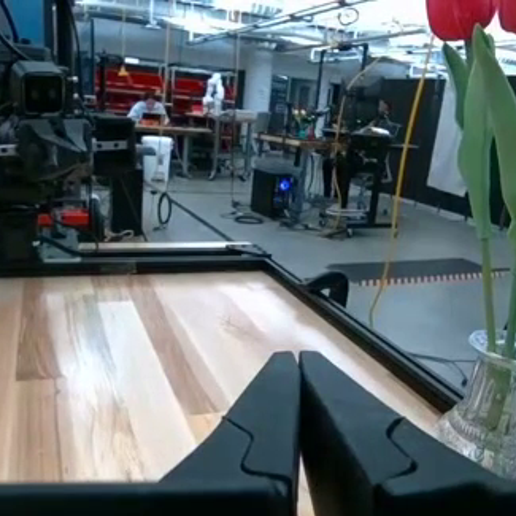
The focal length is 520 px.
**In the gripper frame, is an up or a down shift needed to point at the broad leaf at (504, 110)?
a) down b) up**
b) up

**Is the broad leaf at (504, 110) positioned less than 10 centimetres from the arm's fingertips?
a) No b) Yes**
a) No

